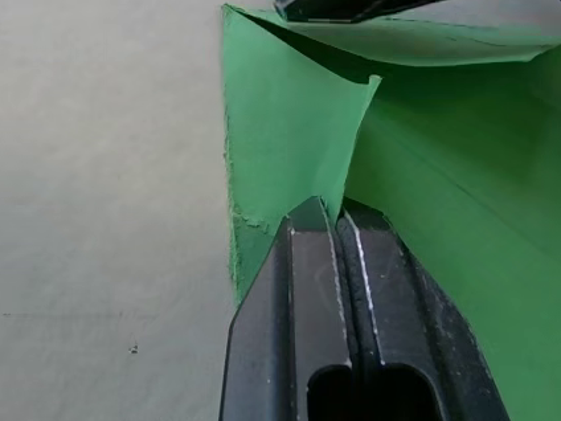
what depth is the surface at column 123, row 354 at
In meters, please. 0.087
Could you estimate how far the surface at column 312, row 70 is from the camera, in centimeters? 11.3
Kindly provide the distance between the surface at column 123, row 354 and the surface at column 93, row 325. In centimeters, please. 0.7
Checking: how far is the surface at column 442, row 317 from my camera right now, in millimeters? 67
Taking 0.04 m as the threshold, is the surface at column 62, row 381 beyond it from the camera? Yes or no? Yes
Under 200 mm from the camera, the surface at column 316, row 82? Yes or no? Yes
